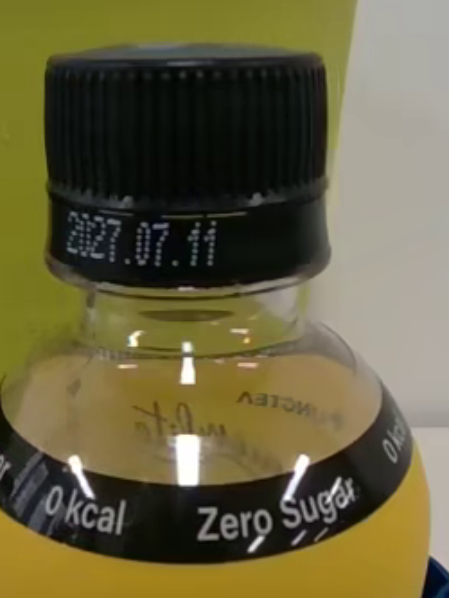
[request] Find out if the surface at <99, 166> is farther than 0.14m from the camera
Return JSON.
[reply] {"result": false}
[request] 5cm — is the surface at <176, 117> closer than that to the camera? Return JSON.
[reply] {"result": false}
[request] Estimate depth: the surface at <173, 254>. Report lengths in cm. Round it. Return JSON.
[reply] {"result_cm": 12}
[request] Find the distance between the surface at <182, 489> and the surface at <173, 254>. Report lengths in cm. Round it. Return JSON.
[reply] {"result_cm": 4}
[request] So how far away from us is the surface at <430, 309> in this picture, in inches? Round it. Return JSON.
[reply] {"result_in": 15}
